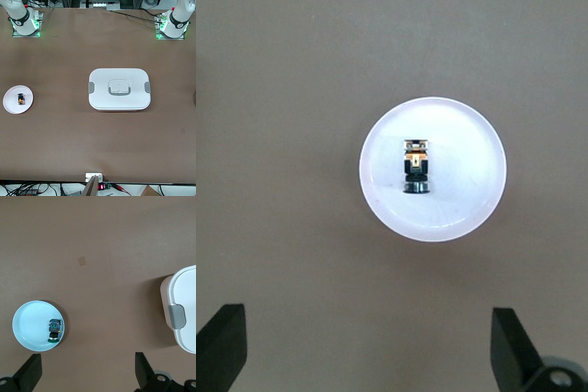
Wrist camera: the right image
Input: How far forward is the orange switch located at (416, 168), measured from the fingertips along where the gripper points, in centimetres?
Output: 35.1
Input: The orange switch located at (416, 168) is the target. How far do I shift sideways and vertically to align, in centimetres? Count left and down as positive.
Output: -3.4, -1.5
